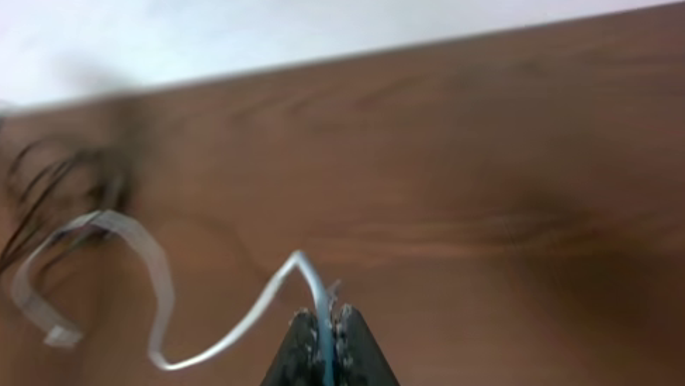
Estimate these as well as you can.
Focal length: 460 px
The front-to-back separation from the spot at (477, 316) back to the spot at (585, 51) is 15.0 centimetres.
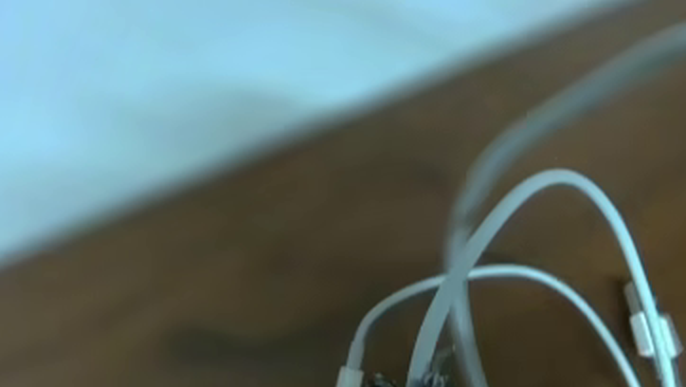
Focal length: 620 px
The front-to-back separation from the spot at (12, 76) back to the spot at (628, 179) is 4.9 centimetres.
